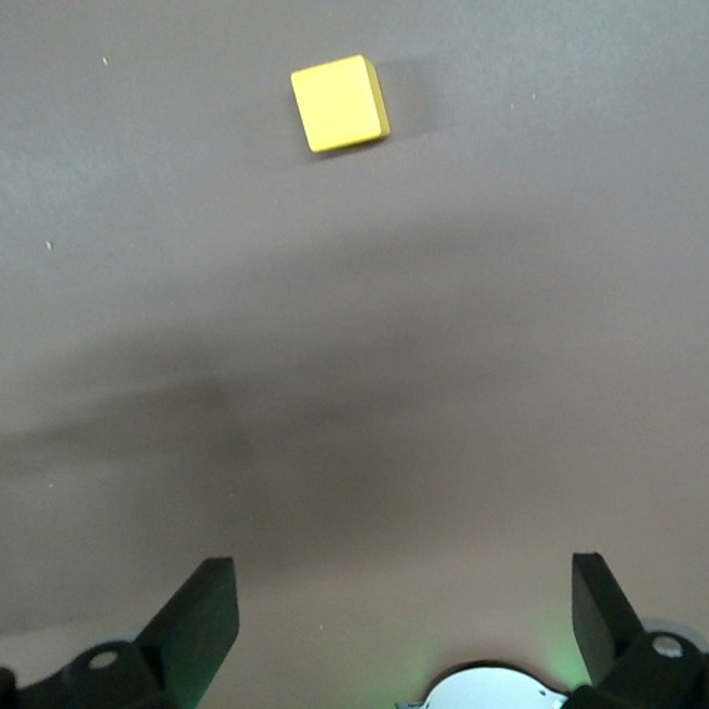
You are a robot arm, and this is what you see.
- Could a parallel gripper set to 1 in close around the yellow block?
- No.
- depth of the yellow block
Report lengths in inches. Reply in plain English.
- From the lens, the yellow block is about 14.6 in away.
